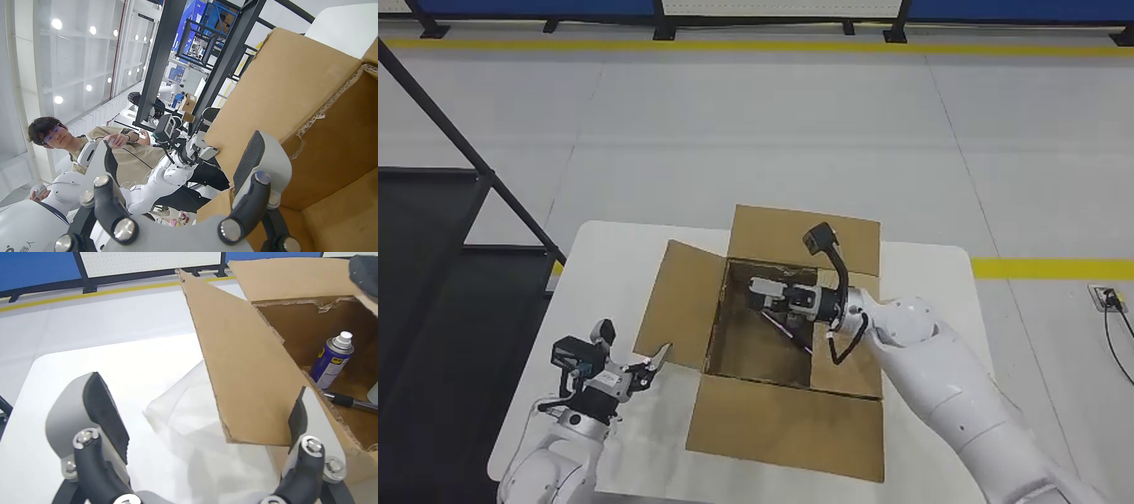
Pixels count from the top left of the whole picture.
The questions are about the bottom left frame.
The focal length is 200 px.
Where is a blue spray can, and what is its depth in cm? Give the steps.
Pixel: (336, 356)
Edge pixels: (321, 351), (343, 366)
Size in the image = √((343 - 321)² + (366 - 351)²) = 27 px
True size ≈ 4.3 cm
Depth = focal length · true size / size in the image = 200 · 4.3 / 27 = 31.9 cm
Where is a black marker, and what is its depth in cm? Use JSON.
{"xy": [363, 406], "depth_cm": 34.0}
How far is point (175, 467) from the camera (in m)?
0.289
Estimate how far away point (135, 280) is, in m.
2.221
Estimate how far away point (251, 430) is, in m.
0.117
